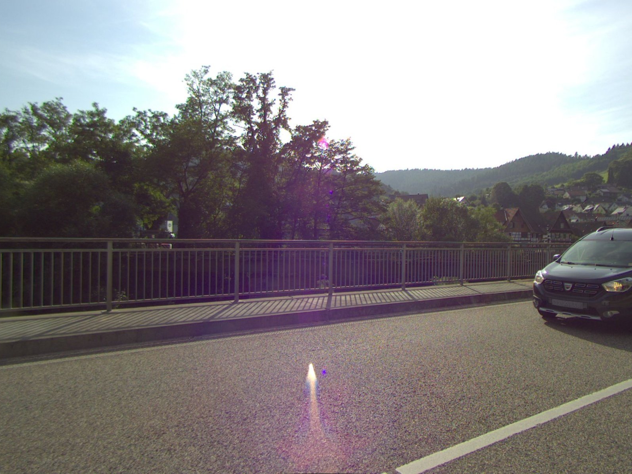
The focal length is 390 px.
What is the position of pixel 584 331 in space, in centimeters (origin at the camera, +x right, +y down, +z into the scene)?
(442, 150, 628)

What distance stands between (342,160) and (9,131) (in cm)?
3646

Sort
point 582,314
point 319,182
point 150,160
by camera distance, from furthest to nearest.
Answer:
point 319,182 > point 150,160 > point 582,314

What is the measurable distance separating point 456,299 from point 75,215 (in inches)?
981

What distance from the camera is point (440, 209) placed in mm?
65498

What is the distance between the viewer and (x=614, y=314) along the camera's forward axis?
7687 mm

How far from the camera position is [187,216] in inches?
1326

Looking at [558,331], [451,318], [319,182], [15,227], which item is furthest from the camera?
[319,182]

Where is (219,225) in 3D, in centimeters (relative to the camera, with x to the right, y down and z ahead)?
(-881, -99, 3600)

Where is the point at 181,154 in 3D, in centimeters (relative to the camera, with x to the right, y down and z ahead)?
(-1153, -676, 3366)

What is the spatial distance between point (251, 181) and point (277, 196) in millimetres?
6210

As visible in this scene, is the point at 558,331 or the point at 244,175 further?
the point at 244,175

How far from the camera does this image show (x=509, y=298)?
379 inches

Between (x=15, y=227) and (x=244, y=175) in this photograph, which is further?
(x=244, y=175)

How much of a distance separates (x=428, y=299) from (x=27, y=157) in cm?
4572

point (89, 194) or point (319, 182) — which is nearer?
point (89, 194)

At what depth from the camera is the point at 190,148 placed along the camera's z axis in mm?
29328

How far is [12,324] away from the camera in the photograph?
26.7 meters

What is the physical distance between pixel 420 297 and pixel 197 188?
106 ft

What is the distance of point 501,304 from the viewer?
8639 millimetres

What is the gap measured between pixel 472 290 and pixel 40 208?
87.1 ft

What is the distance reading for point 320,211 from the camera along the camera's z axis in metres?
37.3

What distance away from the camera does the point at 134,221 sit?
29410 millimetres
